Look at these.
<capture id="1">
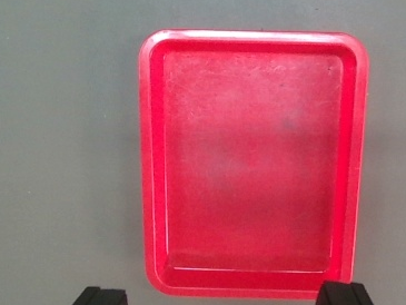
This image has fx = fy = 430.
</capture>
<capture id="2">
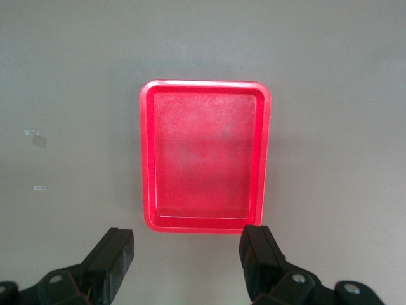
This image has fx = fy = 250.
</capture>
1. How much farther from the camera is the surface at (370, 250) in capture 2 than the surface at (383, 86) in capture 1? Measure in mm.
87
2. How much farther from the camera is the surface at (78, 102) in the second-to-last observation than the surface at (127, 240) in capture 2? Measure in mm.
395
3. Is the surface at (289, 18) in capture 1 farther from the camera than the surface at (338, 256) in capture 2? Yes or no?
No.
